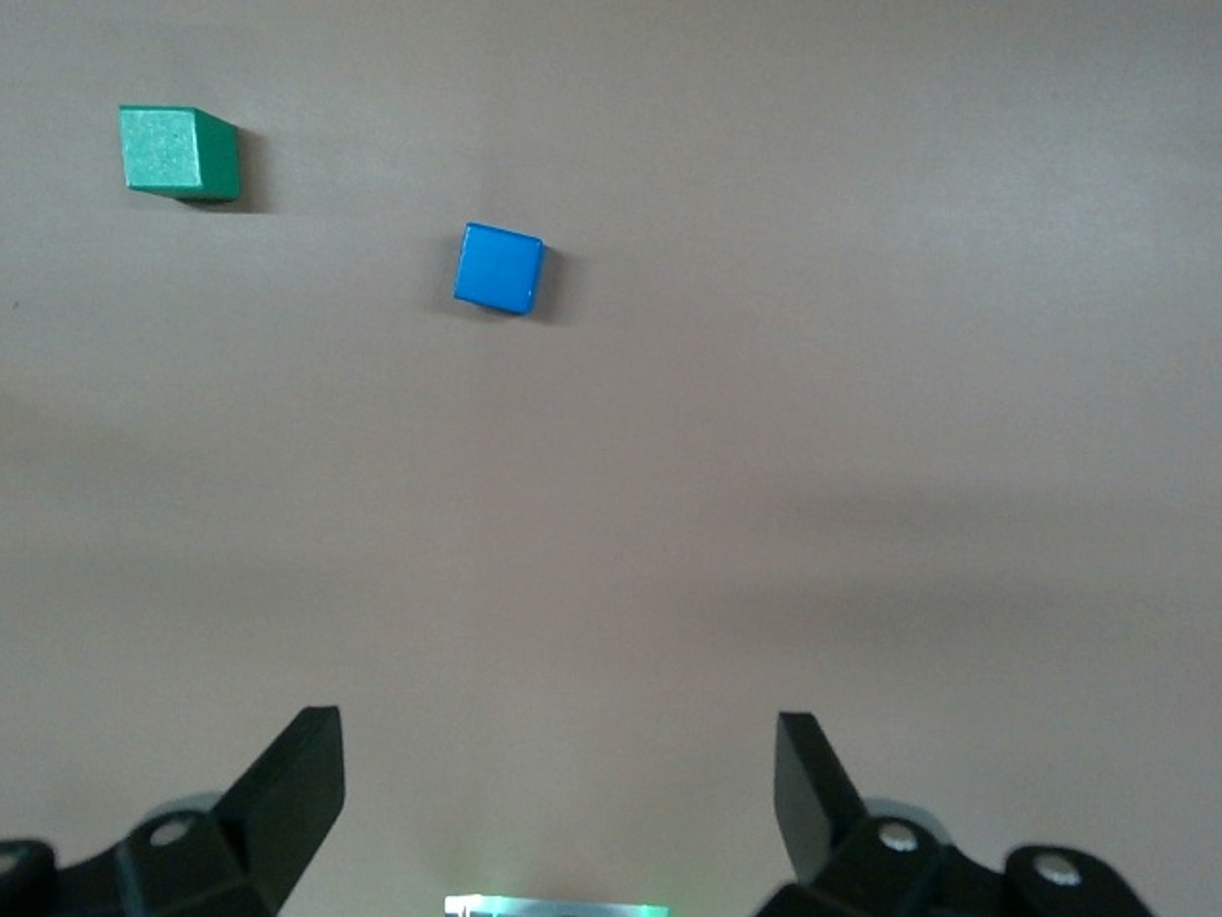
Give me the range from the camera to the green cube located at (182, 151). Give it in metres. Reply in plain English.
Looking through the camera, the green cube located at (182, 151) is about 0.464 metres away.
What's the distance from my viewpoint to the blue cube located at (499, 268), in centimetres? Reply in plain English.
The camera is separated from the blue cube located at (499, 268) by 48.1 centimetres.
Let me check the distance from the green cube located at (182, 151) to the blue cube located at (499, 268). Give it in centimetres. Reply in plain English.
The distance separating the green cube located at (182, 151) and the blue cube located at (499, 268) is roughly 21.2 centimetres.
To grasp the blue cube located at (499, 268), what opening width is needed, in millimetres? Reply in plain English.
In reality, the blue cube located at (499, 268) is 53 millimetres wide.
